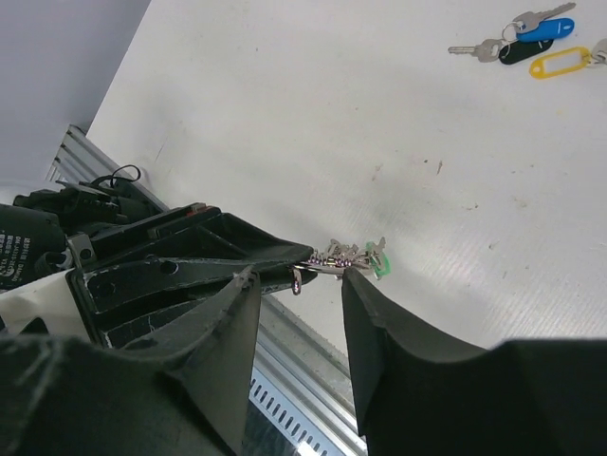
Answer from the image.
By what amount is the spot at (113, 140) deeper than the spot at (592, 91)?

32.0 centimeters

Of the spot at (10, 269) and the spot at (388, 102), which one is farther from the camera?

The spot at (388, 102)

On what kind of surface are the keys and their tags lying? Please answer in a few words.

A white, flat tabletop

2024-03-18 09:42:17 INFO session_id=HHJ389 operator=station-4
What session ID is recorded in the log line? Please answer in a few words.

HHJ389

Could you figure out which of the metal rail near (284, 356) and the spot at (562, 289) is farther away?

The metal rail near (284, 356)

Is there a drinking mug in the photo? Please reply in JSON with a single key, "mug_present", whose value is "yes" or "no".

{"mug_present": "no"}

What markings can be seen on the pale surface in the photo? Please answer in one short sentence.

The pale surface has several small dark specks and scuff marks.

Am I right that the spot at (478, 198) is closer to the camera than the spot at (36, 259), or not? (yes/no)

No

